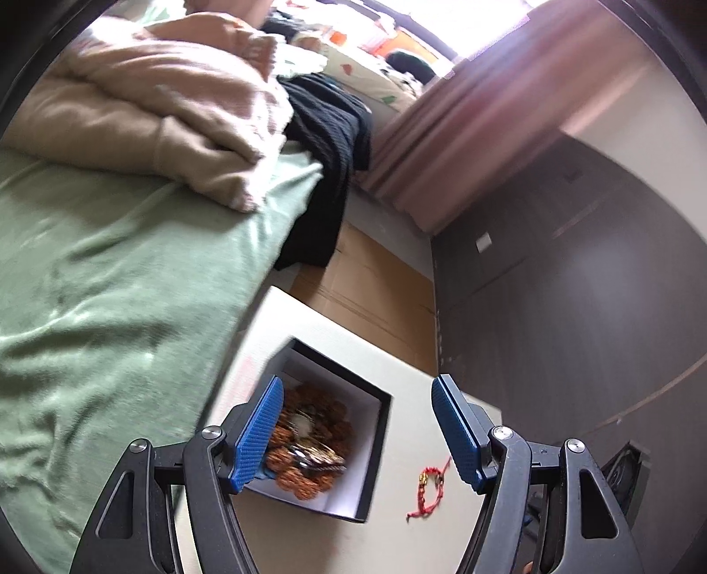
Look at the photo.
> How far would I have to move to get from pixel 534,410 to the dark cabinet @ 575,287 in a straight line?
~0.431 m.
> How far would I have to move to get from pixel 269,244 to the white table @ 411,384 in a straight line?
~0.252 m.
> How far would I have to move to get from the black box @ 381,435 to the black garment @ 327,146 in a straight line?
~0.543 m.
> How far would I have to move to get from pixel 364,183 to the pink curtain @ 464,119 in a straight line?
~0.674 m.
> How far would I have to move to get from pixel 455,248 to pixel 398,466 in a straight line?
~1.375 m.
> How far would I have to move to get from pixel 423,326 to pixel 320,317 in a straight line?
~0.965 m.
